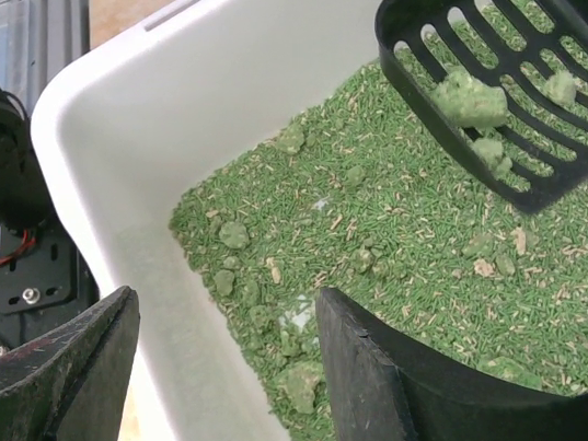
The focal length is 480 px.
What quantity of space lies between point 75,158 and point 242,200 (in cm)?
14.1

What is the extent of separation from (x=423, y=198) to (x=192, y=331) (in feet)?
0.628

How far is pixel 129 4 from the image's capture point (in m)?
0.504

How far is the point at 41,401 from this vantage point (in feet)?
0.230

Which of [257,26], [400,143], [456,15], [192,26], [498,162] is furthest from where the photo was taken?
[400,143]

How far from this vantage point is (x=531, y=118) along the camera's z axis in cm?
22.7

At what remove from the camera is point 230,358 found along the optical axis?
1.081ft

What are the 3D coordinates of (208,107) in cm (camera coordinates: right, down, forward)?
(-5.9, -7.7, 31.9)

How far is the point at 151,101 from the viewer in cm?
28.9

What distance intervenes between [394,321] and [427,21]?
0.188 meters

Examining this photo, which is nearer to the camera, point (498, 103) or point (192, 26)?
point (498, 103)

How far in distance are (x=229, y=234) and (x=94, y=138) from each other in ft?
0.403

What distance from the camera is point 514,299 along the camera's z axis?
32.1cm

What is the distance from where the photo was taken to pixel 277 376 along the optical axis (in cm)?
31.0

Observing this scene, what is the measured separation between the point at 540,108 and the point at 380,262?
14.6 centimetres

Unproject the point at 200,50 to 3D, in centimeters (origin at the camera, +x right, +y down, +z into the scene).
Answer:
(-5.7, -10.3, 28.4)

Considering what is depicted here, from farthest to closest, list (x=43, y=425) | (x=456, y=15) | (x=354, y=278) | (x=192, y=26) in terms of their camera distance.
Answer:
(x=354, y=278) → (x=192, y=26) → (x=456, y=15) → (x=43, y=425)

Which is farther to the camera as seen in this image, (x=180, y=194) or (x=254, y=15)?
(x=180, y=194)

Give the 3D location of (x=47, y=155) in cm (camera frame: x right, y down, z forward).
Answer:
(-13.5, -3.6, 24.7)

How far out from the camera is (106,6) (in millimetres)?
510

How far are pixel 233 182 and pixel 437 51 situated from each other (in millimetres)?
188

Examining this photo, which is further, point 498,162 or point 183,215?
point 183,215

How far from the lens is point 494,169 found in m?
0.216
